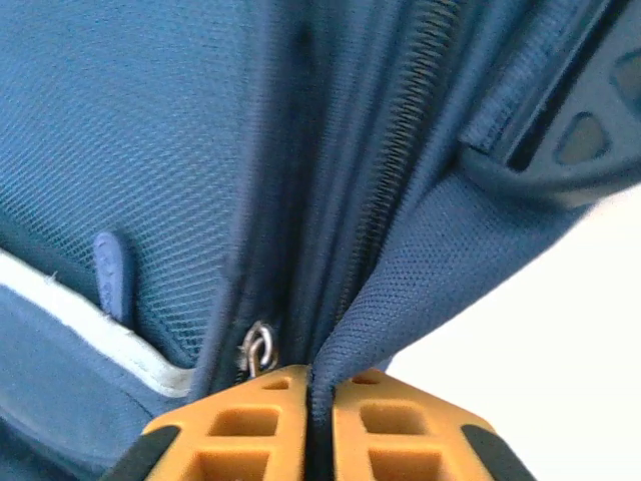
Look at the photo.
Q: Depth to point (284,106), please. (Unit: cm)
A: Estimated at 8.2 centimeters.
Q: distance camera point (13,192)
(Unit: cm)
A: It's about 11.5 centimeters away.
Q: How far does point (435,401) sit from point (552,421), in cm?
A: Around 7.8 centimeters, point to point.
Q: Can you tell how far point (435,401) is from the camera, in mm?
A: Around 71 millimeters.
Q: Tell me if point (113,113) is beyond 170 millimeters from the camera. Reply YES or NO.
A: NO
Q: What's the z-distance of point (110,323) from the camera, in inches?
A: The depth is 4.1 inches.
